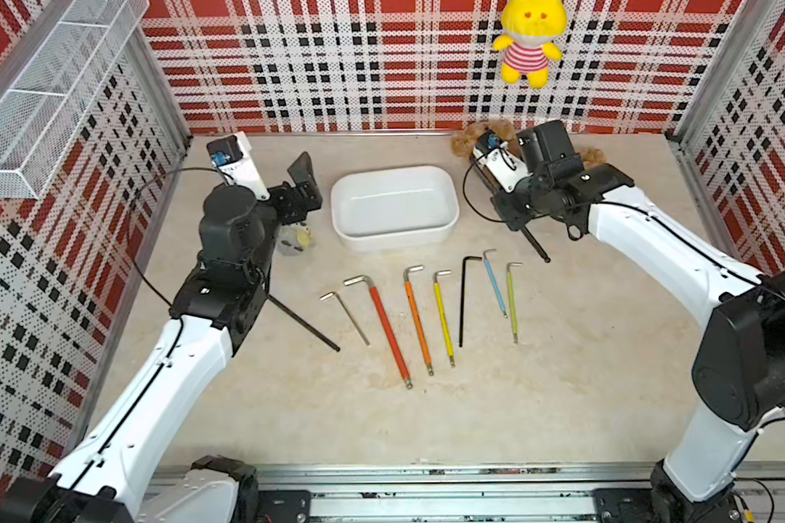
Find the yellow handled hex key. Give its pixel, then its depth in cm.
(442, 311), 95.5 cm
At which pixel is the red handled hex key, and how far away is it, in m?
(379, 307), 0.957 m
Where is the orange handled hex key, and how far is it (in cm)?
(417, 319), 94.3 cm
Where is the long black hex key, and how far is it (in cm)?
(270, 296), 97.7 cm
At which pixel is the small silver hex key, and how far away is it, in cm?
(331, 293), 97.7 cm
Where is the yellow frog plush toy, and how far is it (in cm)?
(533, 15), 92.9 cm
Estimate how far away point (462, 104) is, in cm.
125.7
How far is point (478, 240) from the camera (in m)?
1.058
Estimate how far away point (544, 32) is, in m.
0.948
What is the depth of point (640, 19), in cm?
105.6
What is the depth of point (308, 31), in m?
1.076
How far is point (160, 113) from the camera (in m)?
1.169
